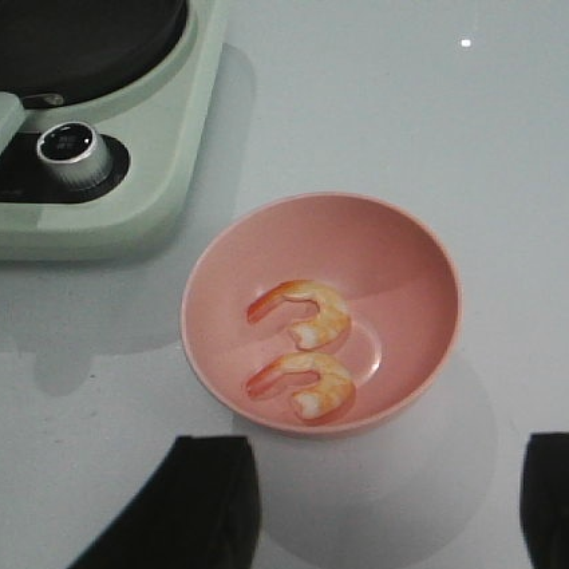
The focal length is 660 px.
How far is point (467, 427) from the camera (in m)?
0.34
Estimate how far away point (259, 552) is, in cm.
31.3
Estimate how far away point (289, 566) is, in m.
0.31
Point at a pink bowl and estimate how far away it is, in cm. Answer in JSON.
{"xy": [350, 241], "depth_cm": 36.7}
